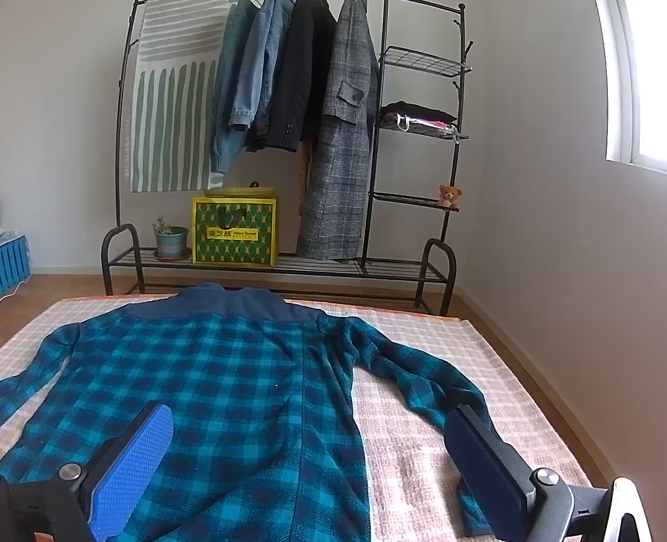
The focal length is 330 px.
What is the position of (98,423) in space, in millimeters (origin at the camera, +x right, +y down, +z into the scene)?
(-318, 200, 323)

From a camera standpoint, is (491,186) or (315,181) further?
(491,186)

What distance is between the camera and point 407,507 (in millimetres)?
297

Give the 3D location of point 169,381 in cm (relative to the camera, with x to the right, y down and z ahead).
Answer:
(-25.3, 16.7, 43.9)

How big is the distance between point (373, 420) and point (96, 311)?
2.291 feet

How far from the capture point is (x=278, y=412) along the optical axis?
40.0cm

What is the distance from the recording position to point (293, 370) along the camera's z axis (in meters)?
0.502

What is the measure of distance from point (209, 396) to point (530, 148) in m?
1.540

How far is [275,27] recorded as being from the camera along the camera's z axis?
844 millimetres

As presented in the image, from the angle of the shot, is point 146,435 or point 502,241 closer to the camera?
point 146,435

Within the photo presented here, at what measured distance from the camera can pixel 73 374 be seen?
1.322ft

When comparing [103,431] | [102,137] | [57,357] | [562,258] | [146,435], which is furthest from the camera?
[102,137]

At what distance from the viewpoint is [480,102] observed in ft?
5.096

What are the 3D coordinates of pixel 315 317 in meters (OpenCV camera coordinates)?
(-0.039, 0.099, 0.695)

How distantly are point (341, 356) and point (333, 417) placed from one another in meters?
0.132

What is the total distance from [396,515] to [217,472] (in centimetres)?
21.0

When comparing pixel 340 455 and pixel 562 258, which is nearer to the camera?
pixel 340 455

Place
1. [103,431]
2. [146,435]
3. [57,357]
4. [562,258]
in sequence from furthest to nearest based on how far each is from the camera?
[562,258]
[57,357]
[103,431]
[146,435]

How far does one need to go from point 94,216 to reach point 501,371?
2038 millimetres

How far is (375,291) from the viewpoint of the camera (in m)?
1.672

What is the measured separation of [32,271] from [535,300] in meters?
2.902

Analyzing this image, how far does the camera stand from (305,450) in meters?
0.330

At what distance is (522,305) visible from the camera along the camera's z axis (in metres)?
1.277
